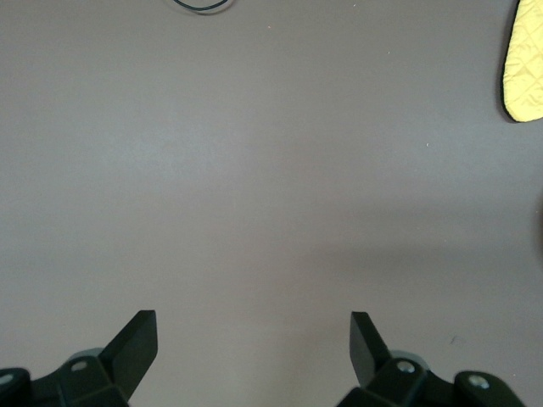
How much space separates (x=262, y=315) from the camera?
63.2cm

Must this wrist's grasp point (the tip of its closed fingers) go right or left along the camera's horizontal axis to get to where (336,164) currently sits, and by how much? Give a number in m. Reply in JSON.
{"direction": "right", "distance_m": 0.125}

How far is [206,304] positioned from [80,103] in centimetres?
44.6

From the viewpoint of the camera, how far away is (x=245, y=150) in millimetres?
605

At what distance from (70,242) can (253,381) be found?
446 millimetres

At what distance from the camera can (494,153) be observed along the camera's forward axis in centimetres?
59.7

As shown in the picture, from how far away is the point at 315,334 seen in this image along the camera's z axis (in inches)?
24.96

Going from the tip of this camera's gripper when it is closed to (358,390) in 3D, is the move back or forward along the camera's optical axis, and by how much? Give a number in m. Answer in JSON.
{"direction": "back", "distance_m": 0.077}

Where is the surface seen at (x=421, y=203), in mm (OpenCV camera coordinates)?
(273, -6, 608)

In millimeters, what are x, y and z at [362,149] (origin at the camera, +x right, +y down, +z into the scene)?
(162, -105, 601)

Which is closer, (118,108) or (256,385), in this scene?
(118,108)

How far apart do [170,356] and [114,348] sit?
600mm

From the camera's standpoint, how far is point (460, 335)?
0.629 metres

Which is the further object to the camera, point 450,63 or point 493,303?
point 493,303

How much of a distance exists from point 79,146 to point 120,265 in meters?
0.238

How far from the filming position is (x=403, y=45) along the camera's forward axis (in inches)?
22.97

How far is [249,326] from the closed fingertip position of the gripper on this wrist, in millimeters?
502

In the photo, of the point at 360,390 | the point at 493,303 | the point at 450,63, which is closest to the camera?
the point at 360,390

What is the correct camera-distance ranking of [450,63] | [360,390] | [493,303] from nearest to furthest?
1. [360,390]
2. [450,63]
3. [493,303]

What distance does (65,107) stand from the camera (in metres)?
0.605

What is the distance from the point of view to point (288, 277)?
624 mm

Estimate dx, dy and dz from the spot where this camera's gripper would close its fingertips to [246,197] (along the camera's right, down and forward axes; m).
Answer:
(-0.041, -0.081, 0.448)

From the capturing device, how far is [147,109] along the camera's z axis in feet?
1.978

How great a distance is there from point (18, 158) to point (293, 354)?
2.111ft

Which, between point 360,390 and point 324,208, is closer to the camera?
point 360,390

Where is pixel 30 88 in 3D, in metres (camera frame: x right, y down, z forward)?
(-0.452, -0.220, 0.604)

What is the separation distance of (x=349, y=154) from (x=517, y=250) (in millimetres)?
364
